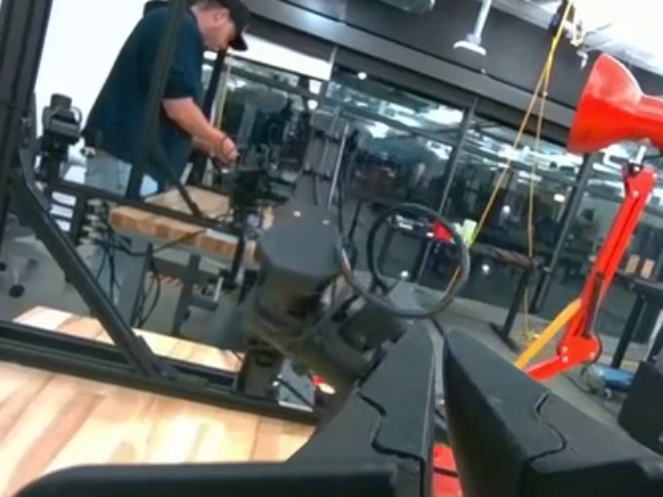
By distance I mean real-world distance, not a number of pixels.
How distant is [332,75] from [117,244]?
10.690 ft

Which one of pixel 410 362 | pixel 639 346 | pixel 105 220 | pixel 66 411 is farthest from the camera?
pixel 639 346

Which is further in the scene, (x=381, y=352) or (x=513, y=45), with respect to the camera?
(x=513, y=45)

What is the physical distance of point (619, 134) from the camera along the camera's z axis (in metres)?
0.577

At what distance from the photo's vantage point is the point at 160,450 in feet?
1.956

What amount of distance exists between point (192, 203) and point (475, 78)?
11.075 feet

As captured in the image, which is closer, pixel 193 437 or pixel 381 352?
pixel 381 352

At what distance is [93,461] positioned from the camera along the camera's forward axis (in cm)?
55.7

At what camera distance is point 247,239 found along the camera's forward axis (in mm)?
1724

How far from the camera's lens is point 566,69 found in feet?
14.443

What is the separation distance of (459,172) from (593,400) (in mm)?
2226

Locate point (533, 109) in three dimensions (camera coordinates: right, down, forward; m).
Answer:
(1.798, -1.248, 4.463)

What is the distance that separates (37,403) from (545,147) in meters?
4.626

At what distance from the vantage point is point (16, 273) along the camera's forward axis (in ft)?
9.300

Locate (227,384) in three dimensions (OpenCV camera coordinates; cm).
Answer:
(-14.4, 19.2, 75.0)

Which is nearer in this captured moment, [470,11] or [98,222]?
[98,222]

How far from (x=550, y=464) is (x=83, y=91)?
4006 millimetres

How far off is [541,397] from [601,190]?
5.016m

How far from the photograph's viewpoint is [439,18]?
443.1 centimetres

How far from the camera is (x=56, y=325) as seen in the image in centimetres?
79.0

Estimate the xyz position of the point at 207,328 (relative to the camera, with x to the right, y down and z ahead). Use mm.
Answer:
(-556, 370, 2464)

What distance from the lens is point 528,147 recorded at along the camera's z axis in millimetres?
4531

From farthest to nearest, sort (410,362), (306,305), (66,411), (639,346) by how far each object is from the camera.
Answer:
(639,346) > (66,411) > (306,305) > (410,362)
